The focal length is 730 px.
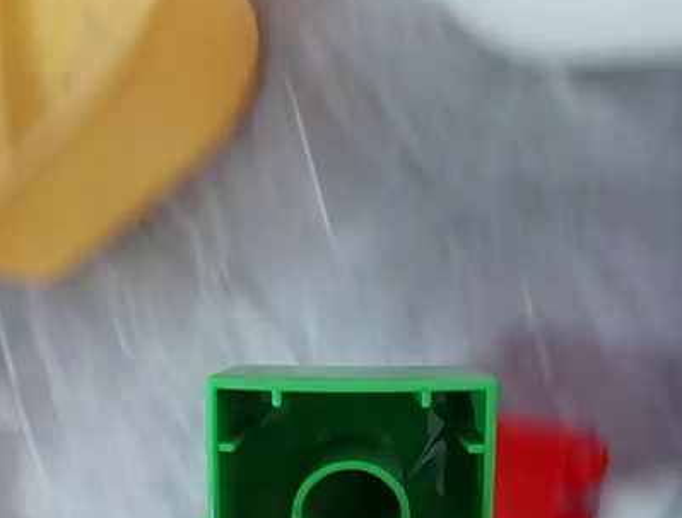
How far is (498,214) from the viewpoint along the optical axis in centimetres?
18.1

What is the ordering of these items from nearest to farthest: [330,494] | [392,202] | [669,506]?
[330,494], [669,506], [392,202]

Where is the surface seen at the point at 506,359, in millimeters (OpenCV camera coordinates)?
(40, 25, 171)

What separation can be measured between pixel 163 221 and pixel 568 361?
14.1cm

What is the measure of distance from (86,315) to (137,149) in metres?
0.077

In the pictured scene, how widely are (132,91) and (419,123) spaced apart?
0.079 meters

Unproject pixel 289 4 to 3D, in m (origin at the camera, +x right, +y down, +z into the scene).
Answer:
(-0.017, -0.085, 0.233)

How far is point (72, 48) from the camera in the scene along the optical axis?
0.287 metres

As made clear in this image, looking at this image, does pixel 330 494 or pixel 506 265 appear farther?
pixel 506 265

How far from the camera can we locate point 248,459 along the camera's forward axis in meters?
0.079

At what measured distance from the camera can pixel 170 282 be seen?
0.231 metres

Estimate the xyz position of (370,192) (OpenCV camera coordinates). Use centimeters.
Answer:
(0.8, -1.8, 20.1)

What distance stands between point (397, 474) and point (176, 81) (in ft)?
0.488

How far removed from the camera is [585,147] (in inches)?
6.78

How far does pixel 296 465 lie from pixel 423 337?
107mm

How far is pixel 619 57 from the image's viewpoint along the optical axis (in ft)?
0.563

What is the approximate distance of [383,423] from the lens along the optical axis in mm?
80

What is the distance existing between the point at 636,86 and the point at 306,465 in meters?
0.136

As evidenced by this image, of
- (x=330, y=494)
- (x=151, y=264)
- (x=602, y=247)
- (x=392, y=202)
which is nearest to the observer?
(x=330, y=494)

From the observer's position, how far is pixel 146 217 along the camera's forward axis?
243 millimetres

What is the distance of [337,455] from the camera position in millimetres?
75

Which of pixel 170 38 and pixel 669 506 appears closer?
pixel 669 506

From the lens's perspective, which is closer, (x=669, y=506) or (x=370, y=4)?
(x=669, y=506)
